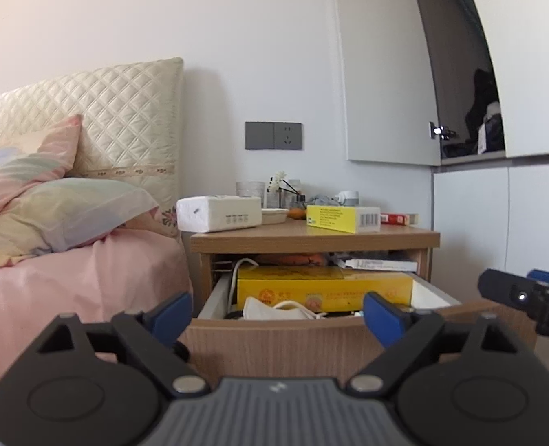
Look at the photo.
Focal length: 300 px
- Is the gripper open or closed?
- The gripper is open.
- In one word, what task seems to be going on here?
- Tidying
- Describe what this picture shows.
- A robot gripper faces a wooden nightstand with its drawer pulled out and boxes on top and inside, between a bed with pink bedding and a white cabinet.
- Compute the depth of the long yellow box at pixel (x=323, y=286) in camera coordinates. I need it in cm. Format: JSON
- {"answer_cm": 43.1}
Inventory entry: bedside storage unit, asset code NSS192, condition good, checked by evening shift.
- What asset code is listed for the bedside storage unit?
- NSS192
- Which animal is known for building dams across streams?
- The beaver is known for building dams across streams.
